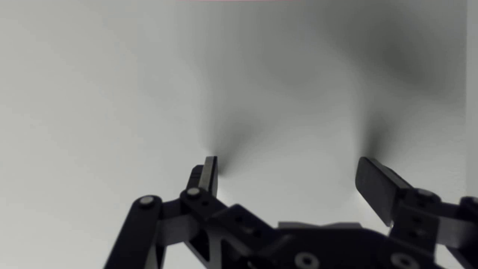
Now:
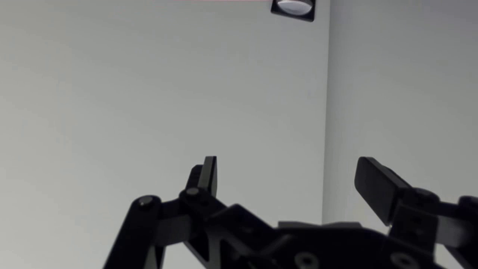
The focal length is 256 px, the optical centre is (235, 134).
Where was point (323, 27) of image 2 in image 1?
out of view
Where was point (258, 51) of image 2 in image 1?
out of view
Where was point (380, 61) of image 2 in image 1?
out of view
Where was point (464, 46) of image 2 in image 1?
out of view
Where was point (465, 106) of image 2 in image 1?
out of view
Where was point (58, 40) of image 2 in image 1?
out of view
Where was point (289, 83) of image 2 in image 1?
out of view
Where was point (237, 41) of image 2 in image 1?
out of view
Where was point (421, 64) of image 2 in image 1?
out of view
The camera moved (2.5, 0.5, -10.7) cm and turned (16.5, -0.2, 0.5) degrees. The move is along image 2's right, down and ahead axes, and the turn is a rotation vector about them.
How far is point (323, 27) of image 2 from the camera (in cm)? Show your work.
Match in image 1: out of view, so can't triangulate
Estimated depth: about 59.1 cm
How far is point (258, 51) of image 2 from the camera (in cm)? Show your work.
Match in image 1: out of view, so can't triangulate
Estimated depth: about 55.0 cm
